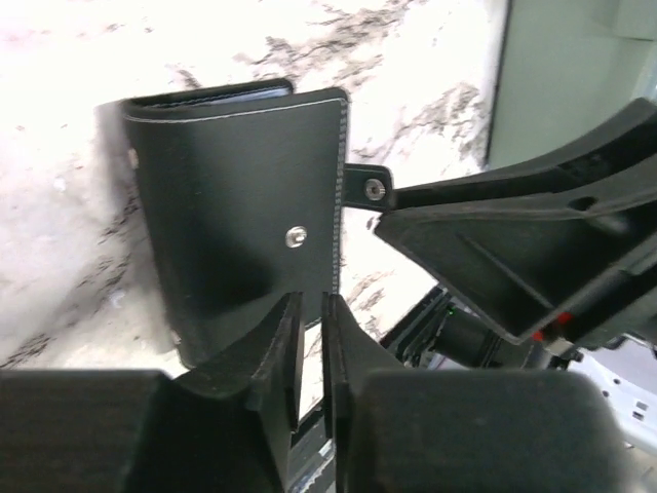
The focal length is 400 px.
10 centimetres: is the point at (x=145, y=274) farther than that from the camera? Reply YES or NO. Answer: YES
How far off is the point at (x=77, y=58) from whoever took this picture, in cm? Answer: 10.7 centimetres
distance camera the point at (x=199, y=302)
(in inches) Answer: 5.8 inches
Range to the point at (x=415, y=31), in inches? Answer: 9.2 inches
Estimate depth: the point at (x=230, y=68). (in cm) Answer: 14.5 centimetres
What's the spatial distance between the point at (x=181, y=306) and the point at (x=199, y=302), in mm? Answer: 7 millimetres
